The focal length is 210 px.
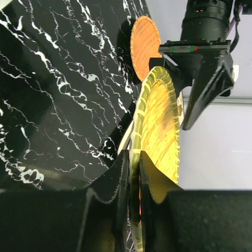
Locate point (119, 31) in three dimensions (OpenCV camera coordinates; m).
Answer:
(-0.014, -0.225, 0.492)

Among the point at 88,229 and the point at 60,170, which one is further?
the point at 60,170

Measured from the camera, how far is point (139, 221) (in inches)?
4.41

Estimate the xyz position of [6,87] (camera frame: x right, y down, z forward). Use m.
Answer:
(-0.164, -0.053, 0.290)

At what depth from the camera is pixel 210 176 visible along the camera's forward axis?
2.374ft

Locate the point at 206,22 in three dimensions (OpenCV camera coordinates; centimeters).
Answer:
(9.3, -12.0, 23.5)

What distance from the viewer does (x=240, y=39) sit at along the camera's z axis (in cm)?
64.1

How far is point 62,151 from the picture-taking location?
0.380m

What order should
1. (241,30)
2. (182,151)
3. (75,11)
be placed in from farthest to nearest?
(182,151) → (241,30) → (75,11)

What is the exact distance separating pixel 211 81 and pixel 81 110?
26.7 centimetres

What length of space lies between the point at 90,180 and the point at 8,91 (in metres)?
0.245

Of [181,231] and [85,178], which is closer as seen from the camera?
[181,231]

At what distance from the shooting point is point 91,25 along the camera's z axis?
16.24 inches

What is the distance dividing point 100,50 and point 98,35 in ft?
0.092

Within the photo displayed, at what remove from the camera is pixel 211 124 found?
2.777ft

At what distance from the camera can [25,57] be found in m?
0.309

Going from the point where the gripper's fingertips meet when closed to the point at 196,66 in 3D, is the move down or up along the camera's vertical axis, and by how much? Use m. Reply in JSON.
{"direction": "up", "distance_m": 0.093}

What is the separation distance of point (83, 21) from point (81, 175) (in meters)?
0.301

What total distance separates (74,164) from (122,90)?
0.222m

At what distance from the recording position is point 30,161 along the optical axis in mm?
328

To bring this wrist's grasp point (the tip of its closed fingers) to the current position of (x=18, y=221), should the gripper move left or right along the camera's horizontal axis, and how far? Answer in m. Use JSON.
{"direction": "left", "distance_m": 0.022}

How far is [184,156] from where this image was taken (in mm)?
815

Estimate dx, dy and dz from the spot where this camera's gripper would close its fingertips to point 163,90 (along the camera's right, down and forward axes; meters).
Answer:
(0.034, -0.058, 0.065)

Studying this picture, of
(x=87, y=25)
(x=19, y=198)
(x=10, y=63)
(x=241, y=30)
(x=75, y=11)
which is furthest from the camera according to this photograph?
(x=241, y=30)

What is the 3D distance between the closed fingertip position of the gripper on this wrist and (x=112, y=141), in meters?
0.361

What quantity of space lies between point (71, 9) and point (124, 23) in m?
0.169

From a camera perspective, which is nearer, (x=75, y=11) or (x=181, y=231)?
(x=181, y=231)
